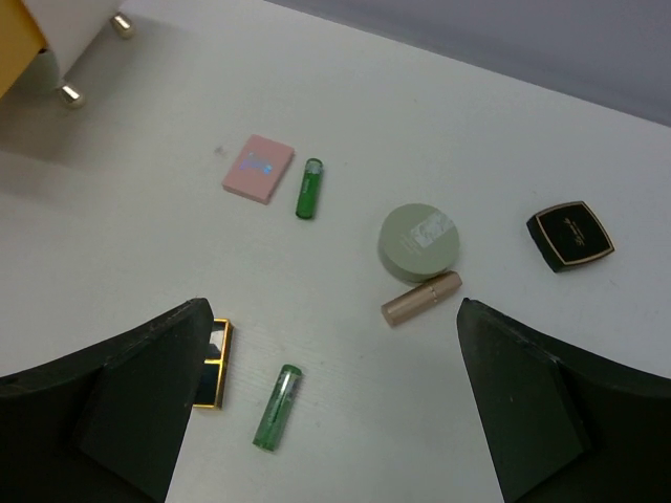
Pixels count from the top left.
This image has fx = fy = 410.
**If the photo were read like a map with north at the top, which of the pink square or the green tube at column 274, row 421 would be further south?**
the green tube

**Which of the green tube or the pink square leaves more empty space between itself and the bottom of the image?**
the pink square

